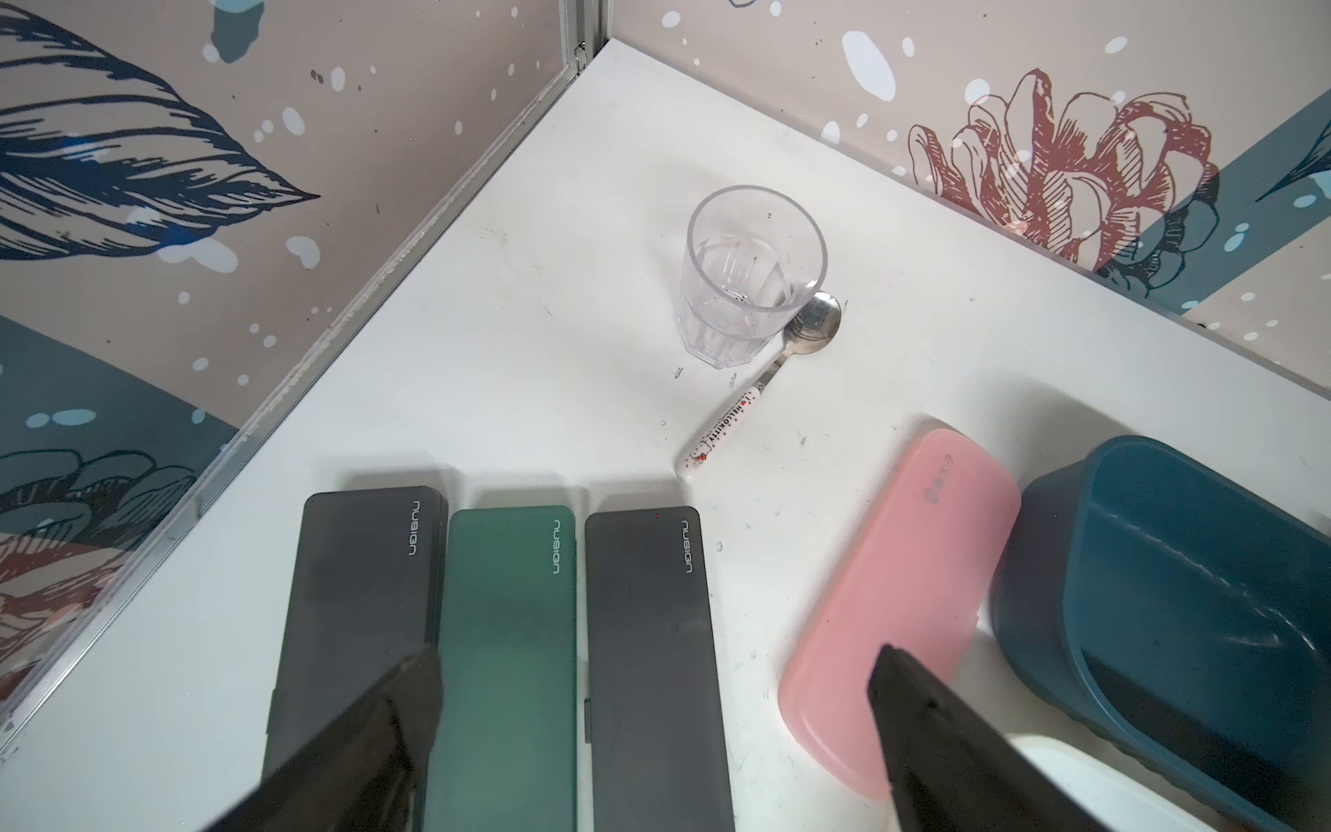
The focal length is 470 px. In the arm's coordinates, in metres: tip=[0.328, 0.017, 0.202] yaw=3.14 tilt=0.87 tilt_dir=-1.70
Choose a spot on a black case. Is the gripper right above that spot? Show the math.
Black case: pixel (658, 732)
Where the gripper would land: (610, 634)
Gap right in the image ≈ 0.026 m
Gap up in the image ≈ -0.043 m
Image right, in the arm's axes = (cos(yaw), sin(yaw)) = (cos(3.14), sin(3.14)) = (-1.000, 0.002)
Image up, in the arm's axes = (-sin(yaw), cos(yaw)) = (-0.002, -1.000)
Move = gap right × image right + gap up × image up = 0.026 × (-1.000, 0.002) + (-0.043) × (-0.002, -1.000) = (-0.026, 0.043) m
Target = tip + move = (0.328, 0.017) + (-0.026, 0.043) = (0.302, 0.060) m
Length of the move = √((-0.026)² + 0.043²) = 0.050 m
Lined up (within 0.02 m)? 0.050 ≥ 0.02, so no
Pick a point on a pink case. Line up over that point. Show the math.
Pink case: pixel (917, 570)
Where the gripper would land: (610, 634)
Gap right in the image ≈ 0.190 m
Gap up in the image ≈ 0.032 m
Image right, in the arm's axes = (cos(yaw), sin(yaw)) = (cos(3.14), sin(3.14)) = (-1.000, 0.002)
Image up, in the arm's axes = (-sin(yaw), cos(yaw)) = (-0.002, -1.000)
Move = gap right × image right + gap up × image up = 0.190 × (-1.000, 0.002) + 0.032 × (-0.002, -1.000) = (-0.190, -0.032) m
Target = tip + move = (0.328, 0.017) + (-0.190, -0.032) = (0.138, -0.015) m
Length of the move = √((-0.190)² + (-0.032)²) = 0.193 m
Already lined up (within 0.02 m)? 0.193 ≥ 0.02, so no
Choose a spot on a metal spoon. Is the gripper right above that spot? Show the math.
Metal spoon: pixel (815, 322)
Where the gripper would land: (610, 634)
Gap right in the image ≈ 0.142 m
Gap up in the image ≈ 0.192 m
Image right, in the arm's axes = (cos(yaw), sin(yaw)) = (cos(3.14), sin(3.14)) = (-1.000, 0.002)
Image up, in the arm's axes = (-sin(yaw), cos(yaw)) = (-0.002, -1.000)
Move = gap right × image right + gap up × image up = 0.142 × (-1.000, 0.002) + 0.192 × (-0.002, -1.000) = (-0.142, -0.192) m
Target = tip + move = (0.328, 0.017) + (-0.142, -0.192) = (0.186, -0.175) m
Length of the move = √((-0.142)² + (-0.192)²) = 0.239 m
Lined up (within 0.02 m)? 0.239 ≥ 0.02, so no
